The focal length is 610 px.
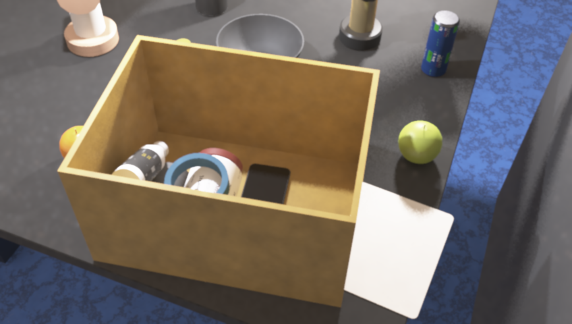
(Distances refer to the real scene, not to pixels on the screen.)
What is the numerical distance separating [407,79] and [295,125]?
1.088 feet

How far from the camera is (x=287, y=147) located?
112.9 cm

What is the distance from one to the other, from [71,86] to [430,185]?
738 millimetres

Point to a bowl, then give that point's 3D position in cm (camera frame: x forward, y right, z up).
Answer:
(262,36), at (133.9, -5.1, 27.4)

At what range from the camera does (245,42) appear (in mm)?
1332

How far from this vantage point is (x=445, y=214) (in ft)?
3.462

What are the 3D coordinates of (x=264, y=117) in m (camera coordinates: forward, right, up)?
(1.083, -0.039, 0.078)

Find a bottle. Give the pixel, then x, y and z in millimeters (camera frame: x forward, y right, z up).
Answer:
[144,163], at (946, -218, -2)

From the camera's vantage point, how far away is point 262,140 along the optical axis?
1128 millimetres

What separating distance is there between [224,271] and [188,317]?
0.980 m

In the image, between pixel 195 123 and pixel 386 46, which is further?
pixel 386 46

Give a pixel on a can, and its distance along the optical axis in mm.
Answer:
(440,43), 1224 mm

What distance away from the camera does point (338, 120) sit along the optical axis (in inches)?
41.41

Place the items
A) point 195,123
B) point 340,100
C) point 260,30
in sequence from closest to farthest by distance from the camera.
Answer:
point 340,100
point 195,123
point 260,30

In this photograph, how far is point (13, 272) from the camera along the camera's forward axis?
1.925 m

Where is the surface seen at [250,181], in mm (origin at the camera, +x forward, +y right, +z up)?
(1082, -62, -34)

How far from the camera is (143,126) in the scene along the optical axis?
108.3 centimetres

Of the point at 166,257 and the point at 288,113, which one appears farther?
the point at 288,113

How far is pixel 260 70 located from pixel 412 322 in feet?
3.699

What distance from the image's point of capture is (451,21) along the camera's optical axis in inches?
47.19
